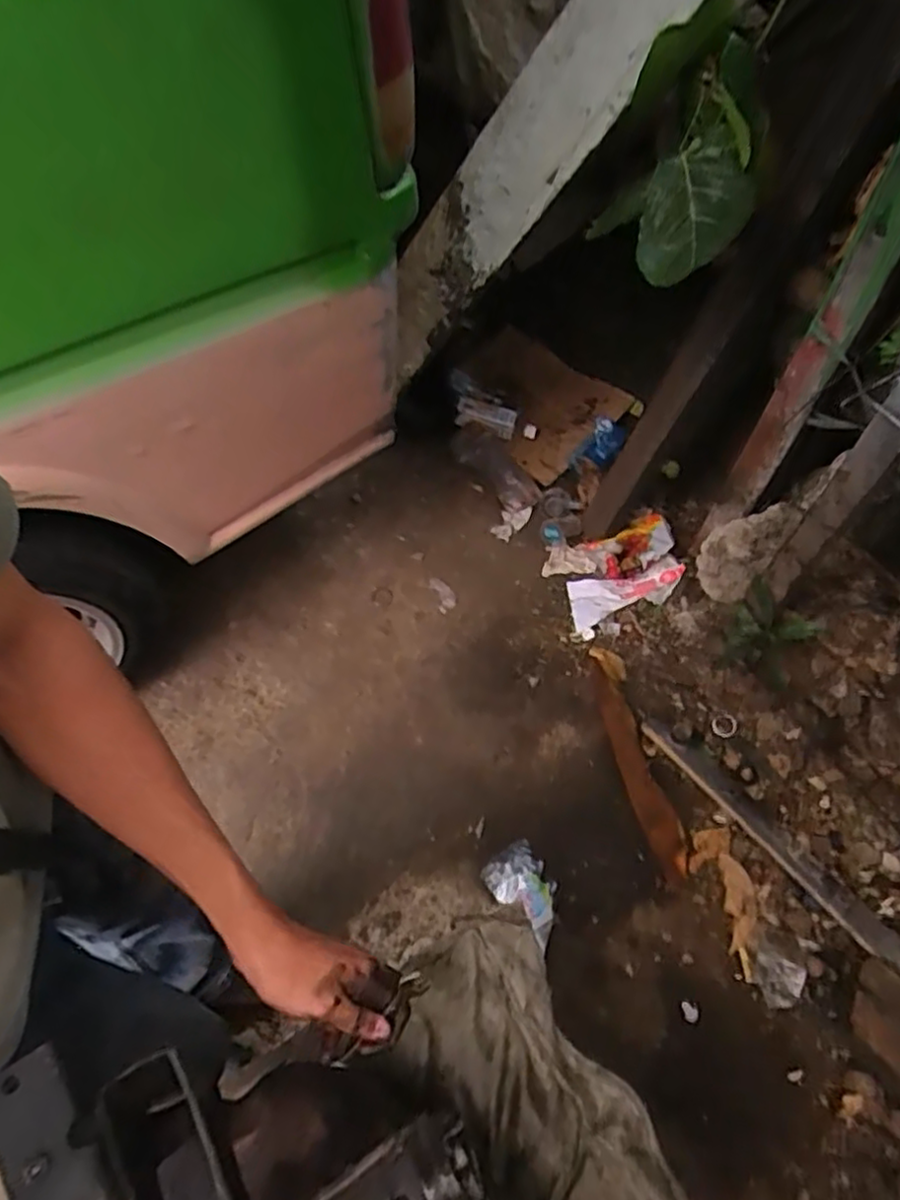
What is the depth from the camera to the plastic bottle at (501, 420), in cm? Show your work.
Edge pixels: (456, 408), (536, 431)
Physical size across the line of sight ≈ 20.5 cm
Size in the image = √((536 − 456)² + (431 − 408)²) = 83 px
Focal length ≈ 690 px
Distance from the camera = focal length × physical size / size in the image = 690 × 20.5 / 83 = 170.4 cm
